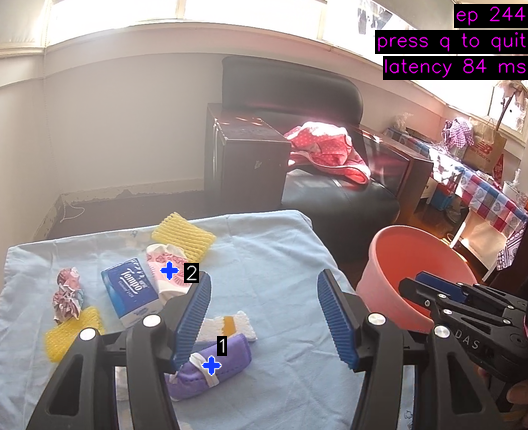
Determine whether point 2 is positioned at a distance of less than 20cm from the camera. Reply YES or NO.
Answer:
NO
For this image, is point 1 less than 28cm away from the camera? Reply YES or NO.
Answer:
YES
